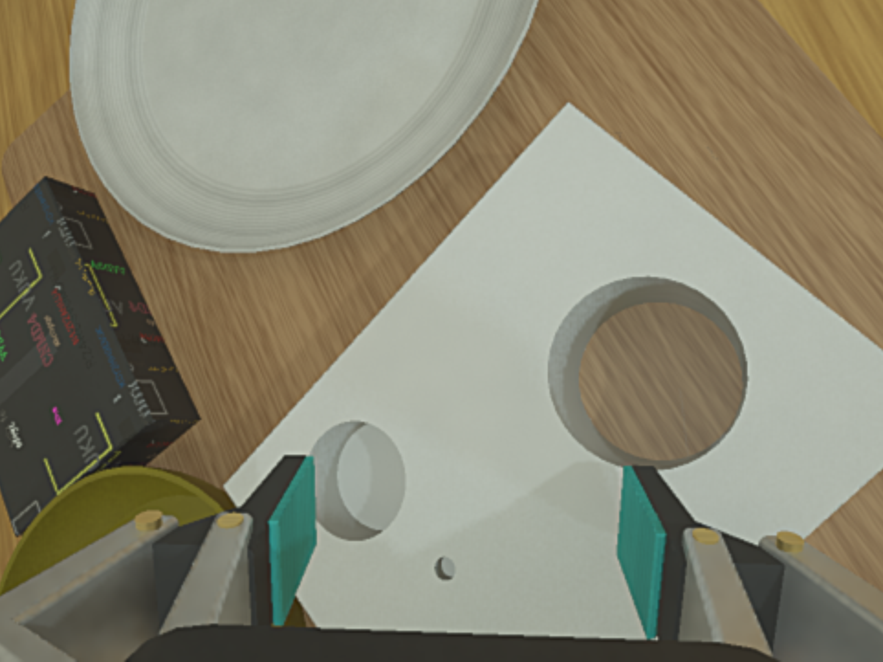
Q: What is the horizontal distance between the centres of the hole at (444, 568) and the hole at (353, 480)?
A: 0.037 meters
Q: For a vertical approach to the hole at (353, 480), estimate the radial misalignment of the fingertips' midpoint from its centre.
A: 0.044 meters
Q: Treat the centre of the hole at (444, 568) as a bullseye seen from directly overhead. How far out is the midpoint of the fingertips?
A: 0.025 meters
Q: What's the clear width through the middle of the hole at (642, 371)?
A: 0.049 meters
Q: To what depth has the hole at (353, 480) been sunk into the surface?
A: 0.019 meters
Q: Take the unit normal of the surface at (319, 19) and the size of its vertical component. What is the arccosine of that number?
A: 0 degrees
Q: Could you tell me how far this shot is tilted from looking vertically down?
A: 24 degrees
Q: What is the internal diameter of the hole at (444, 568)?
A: 0.006 meters
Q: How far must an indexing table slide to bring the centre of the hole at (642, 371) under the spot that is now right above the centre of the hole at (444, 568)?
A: 0.075 meters
